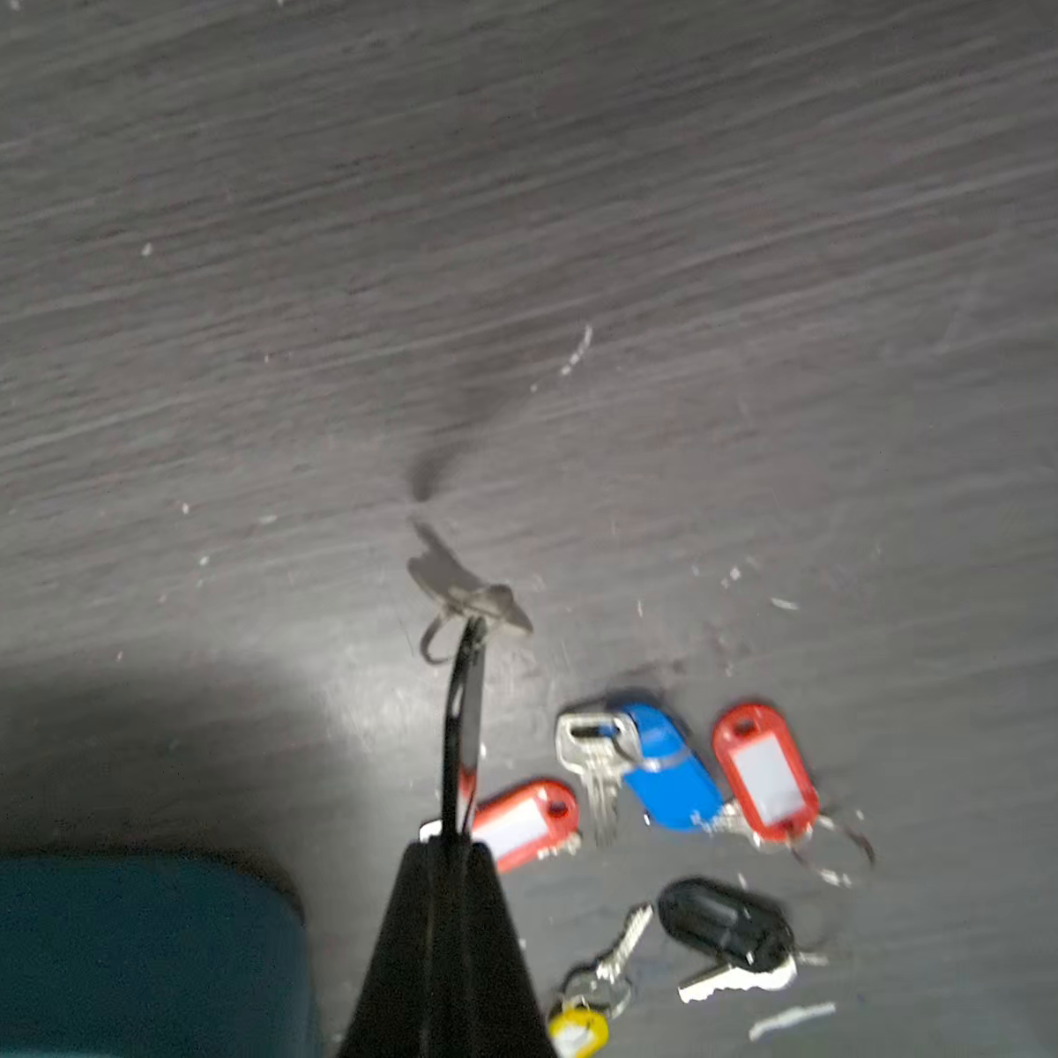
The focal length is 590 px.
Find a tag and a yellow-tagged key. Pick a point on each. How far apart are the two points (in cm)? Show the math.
Tag: pixel (757, 755), depth ≈ 17.9 cm
Yellow-tagged key: pixel (575, 1023), depth ≈ 21.8 cm
Offset across the image ≈ 11.6 cm
Depth offset = 21.8 - 17.9 = 3.9 cm
Straight-line distance = √(offset across the image² + depth offset²) = √(11.6² + 3.9²) = 12.2 cm
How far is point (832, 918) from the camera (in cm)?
20.7
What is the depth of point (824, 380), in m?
0.147
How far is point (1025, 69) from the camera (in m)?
0.125
